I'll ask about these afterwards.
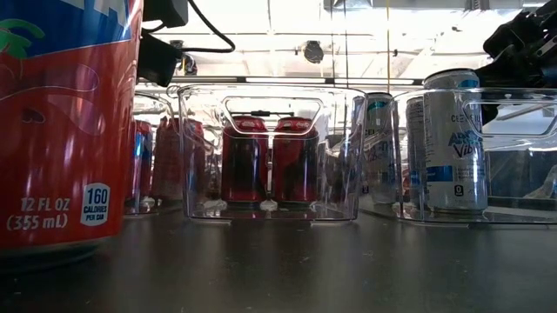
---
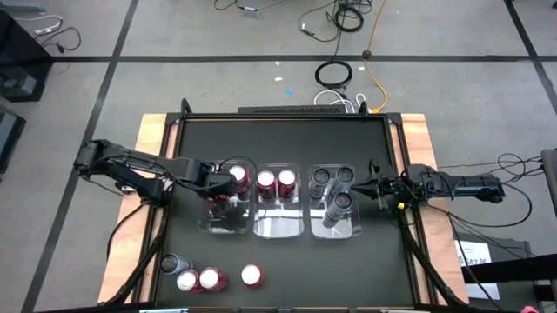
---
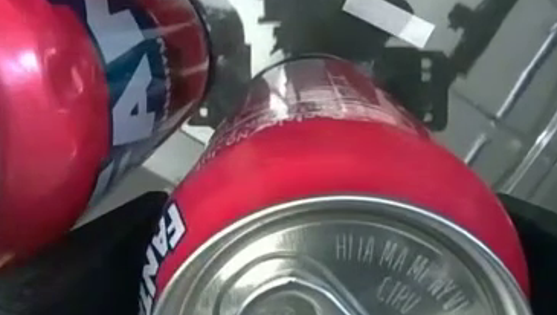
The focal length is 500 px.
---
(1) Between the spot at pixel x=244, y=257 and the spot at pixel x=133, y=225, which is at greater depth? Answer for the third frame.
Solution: spot at pixel x=133, y=225
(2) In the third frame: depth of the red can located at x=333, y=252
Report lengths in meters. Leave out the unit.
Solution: 0.065
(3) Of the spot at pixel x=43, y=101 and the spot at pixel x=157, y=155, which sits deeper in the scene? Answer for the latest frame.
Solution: spot at pixel x=157, y=155
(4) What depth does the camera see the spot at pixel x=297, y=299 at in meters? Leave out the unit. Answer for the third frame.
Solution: 0.067
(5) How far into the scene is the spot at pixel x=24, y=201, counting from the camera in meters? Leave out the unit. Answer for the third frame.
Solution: 0.068
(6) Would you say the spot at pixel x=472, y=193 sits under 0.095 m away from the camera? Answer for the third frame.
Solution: Yes.
